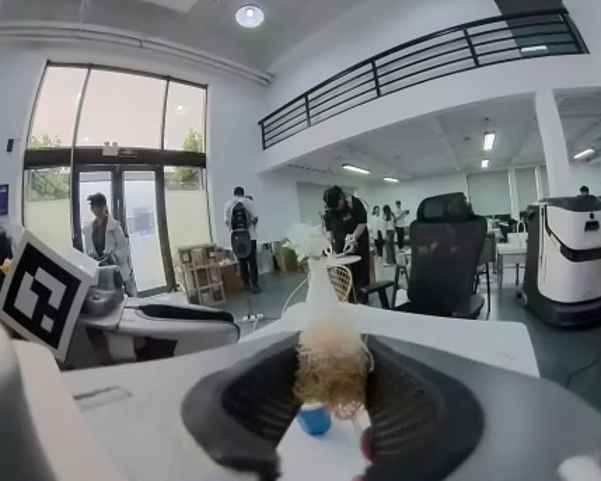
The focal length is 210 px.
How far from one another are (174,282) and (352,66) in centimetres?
501.1

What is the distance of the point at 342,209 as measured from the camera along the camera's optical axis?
210.2 cm

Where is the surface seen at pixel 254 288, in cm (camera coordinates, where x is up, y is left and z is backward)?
(-82.8, 81.3, -369.0)

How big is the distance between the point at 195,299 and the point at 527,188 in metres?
7.58

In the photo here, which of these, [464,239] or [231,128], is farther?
[231,128]

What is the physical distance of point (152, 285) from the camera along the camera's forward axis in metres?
3.58

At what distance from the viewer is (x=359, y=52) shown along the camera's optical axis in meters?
2.77

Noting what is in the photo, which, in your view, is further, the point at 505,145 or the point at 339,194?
the point at 505,145

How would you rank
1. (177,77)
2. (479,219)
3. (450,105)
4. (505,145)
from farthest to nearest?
(177,77)
(505,145)
(450,105)
(479,219)

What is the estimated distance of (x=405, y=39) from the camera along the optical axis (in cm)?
220.5

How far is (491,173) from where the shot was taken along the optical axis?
4.06 metres

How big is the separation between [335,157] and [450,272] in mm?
4309

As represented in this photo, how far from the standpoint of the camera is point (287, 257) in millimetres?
4971

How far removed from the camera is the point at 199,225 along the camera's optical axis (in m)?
4.26

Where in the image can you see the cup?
[317,419]

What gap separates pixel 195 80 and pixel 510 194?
26.882ft

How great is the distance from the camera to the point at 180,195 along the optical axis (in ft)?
13.11

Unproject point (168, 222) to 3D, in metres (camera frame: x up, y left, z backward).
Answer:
(0.323, 2.541, -3.849)
